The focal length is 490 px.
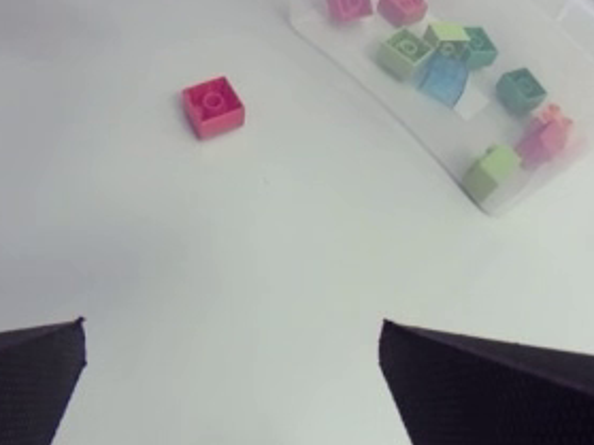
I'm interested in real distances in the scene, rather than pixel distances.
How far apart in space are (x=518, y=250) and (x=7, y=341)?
0.32 metres

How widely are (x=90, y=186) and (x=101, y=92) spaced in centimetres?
7.9

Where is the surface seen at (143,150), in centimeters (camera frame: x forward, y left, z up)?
(30.8, 10.1, 4.8)

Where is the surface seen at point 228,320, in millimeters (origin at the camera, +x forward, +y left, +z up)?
(269, 38, -56)

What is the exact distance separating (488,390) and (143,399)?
22.0 cm

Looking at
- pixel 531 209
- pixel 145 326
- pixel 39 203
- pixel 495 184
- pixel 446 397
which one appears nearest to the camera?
pixel 446 397

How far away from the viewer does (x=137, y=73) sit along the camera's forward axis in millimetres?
335

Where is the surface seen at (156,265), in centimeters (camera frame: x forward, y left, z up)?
(27.6, 8.2, -2.5)

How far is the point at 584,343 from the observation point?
29.6 cm

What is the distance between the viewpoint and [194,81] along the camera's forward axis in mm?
339

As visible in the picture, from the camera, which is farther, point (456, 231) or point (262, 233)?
point (456, 231)

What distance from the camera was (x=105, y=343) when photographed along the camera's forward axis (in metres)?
0.25

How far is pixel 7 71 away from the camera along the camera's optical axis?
32.1 centimetres

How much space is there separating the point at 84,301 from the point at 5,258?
2.43 inches

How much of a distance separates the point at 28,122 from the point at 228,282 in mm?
187

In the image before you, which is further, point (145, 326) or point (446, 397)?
point (145, 326)

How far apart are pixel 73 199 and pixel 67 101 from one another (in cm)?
8.4

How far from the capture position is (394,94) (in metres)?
0.33

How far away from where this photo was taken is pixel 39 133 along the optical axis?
0.30 metres

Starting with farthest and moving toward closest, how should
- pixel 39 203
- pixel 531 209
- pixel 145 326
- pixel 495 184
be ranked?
pixel 531 209 → pixel 495 184 → pixel 39 203 → pixel 145 326

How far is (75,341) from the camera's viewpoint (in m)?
0.10

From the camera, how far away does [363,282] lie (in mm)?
291

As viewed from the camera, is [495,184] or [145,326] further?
[495,184]
